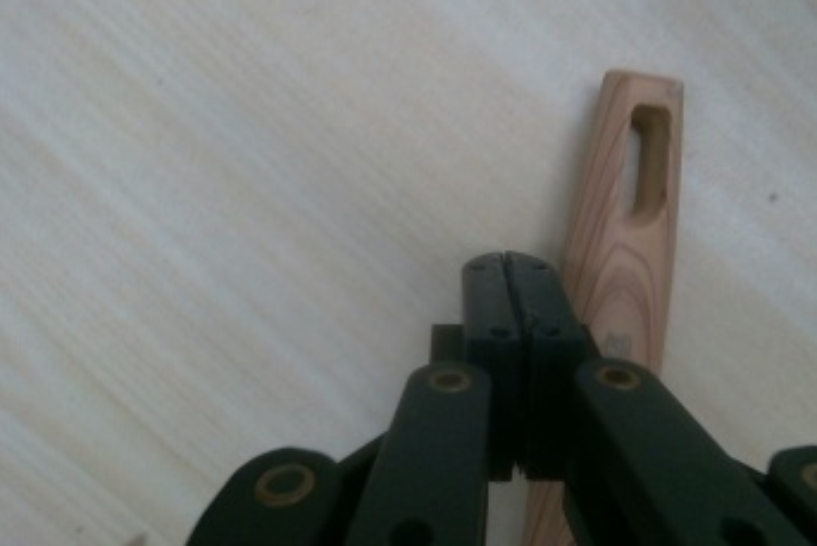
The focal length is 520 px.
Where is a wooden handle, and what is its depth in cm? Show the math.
Location: (620, 251)
Opposite edges: (576, 214), (675, 225)
Span in pixels = sqrt((675 - 576)^2 + (225 - 214)^2) = 100 px
Physical span: about 2.0 cm
Depth = focal length * physical span / span in pixels = 520 * 2.0 / 100 = 10.4 cm
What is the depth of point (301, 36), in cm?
11.6
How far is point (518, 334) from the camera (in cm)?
7.5
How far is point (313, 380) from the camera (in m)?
0.126
